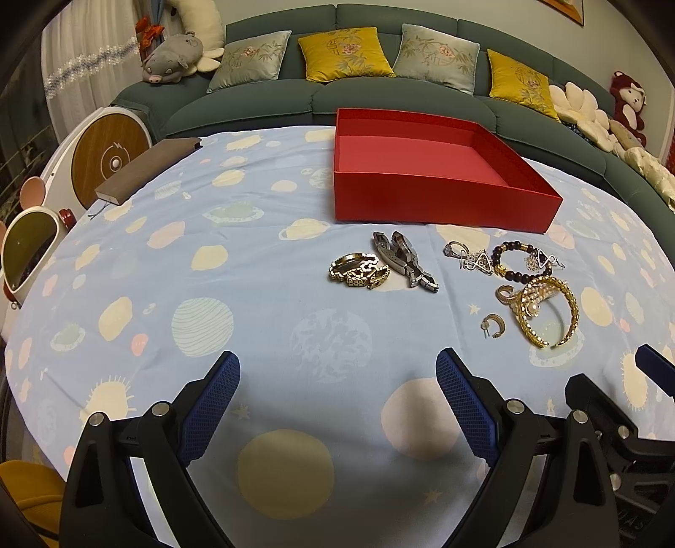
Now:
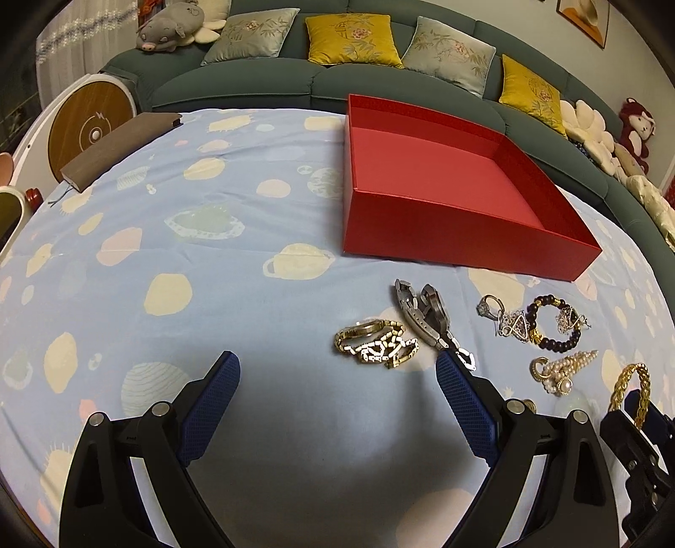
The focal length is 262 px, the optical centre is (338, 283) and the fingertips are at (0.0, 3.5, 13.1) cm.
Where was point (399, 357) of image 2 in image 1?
[375, 278]
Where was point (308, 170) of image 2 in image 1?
[309, 171]
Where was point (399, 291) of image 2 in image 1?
[376, 239]
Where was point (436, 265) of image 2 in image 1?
[409, 224]
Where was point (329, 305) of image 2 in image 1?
[325, 252]
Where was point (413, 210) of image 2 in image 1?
[386, 182]
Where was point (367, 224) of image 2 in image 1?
[350, 197]
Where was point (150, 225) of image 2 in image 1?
[191, 219]
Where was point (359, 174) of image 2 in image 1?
[341, 162]
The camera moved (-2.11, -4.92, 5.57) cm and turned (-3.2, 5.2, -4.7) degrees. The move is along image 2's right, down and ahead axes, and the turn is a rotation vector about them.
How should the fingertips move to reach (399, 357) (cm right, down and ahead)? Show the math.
Match in image 1: (375, 278)
Lens distortion: small
Corrected for the turn = (375, 278) rotated by (3.2, -5.2, 4.7) degrees = (352, 266)
Shift in y = 266 - 357 = -91 px
Pixels from centre = 266 - 283 = -17 px
Depth = (focal length · move down - pixels from centre · move ahead) / shift = (262 · (-4.92) - (-17) · 5.57) / (-91) = (-1289.04 - (-94.69)) / (-91) = -1194.35 / (-91) = 13.1 cm
Right of the camera ≈ 3.2 cm
Down from the camera ≈ 3.9 cm
From the fingertips = (right, down, depth) - fingertips = (3.2, 3.9, 13.1) - (0.0, 3.5, 13.1) = (3.2, 0.4, 0.0) cm
Would closing now pinch that exact spot? maybe
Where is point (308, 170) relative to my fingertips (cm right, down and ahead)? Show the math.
Match in image 1: (309, 171)
Lens distortion: too large to triangulate
Depth ≈ 22.9 cm
Right of the camera ≈ -2.9 cm
Down from the camera ≈ -10.6 cm
From the fingertips = (right, down, depth) - fingertips = (-2.9, -10.6, 22.9) - (0.0, 3.5, 13.1) = (-2.9, -14.1, 9.8) cm
Would closing now pinch that exact spot? no
